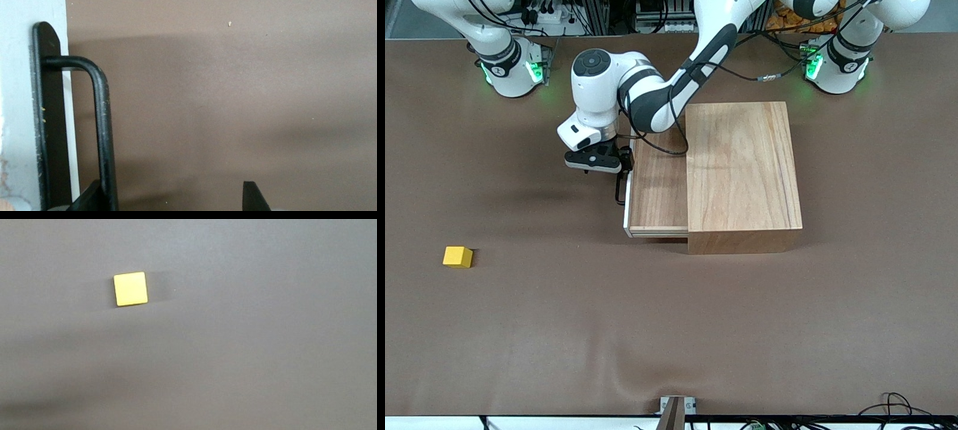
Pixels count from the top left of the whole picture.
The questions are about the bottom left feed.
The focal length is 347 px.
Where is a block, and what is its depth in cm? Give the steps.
Location: (130, 288)
Opposite edges: (128, 273), (132, 305)
Apparent size = sqrt((132 - 128)^2 + (305 - 273)^2) = 32 px
True size: about 5.3 cm
Depth = focal length * true size / apparent size = 347 * 5.3 / 32 = 57.5 cm
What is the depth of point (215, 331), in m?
0.621
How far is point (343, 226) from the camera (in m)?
0.594
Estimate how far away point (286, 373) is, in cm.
63.2
